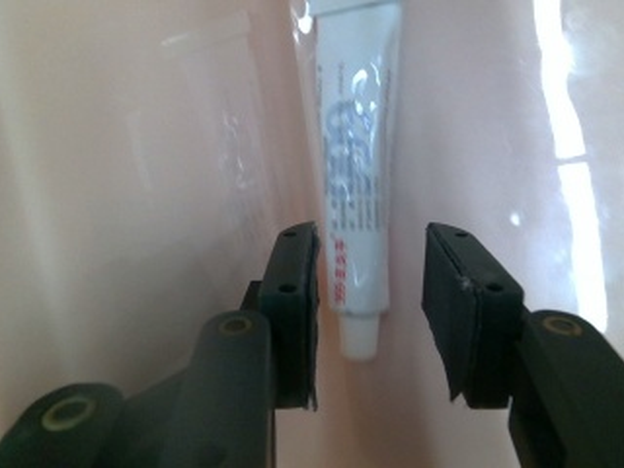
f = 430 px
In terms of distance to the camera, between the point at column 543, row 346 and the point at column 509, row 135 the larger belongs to the point at column 509, row 135.
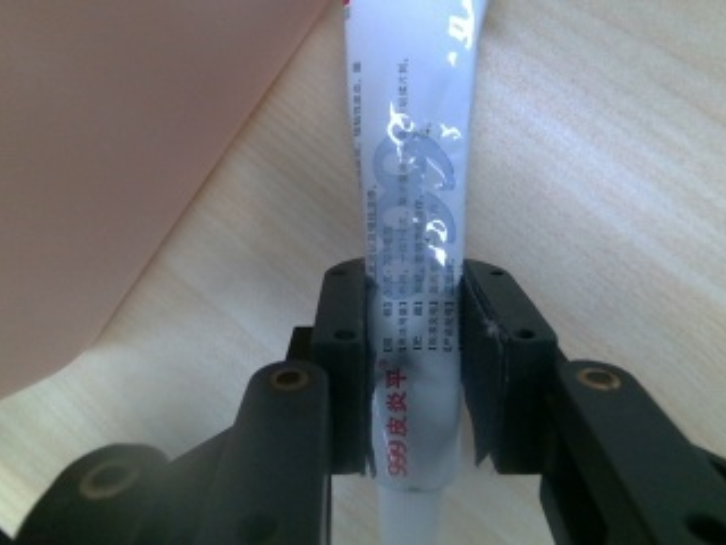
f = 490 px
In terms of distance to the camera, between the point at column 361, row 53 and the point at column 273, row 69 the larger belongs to the point at column 273, row 69.
